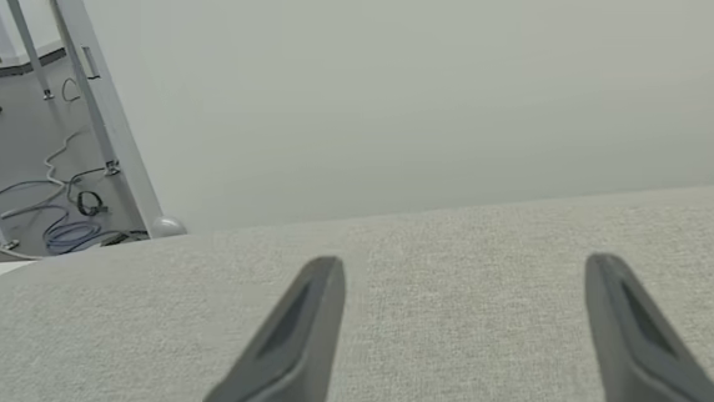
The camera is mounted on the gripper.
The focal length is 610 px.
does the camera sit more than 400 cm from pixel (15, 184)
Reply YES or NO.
NO.
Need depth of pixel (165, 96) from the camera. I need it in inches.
28.6 in.
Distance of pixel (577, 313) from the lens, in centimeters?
30.3 cm.
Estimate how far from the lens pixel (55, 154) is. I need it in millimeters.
2030 mm.
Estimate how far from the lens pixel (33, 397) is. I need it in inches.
13.4 in.
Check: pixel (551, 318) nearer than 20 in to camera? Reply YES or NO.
YES.
